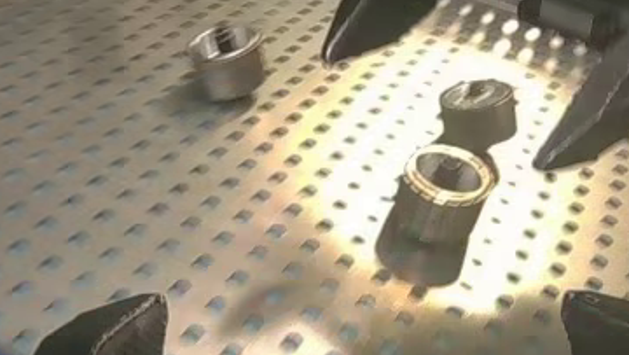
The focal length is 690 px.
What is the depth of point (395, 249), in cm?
26.3
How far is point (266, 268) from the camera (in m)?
0.25
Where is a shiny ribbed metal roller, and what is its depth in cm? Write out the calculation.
Location: (444, 189)
Opposite edges: (417, 240), (462, 150)
Apparent size = √((462 − 417)² + (240 − 150)²) = 101 px
Physical size ≈ 3.8 cm
Depth = focal length × physical size / apparent size = 690 × 3.8 / 101 = 26.0 cm
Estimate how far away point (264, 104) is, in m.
0.32
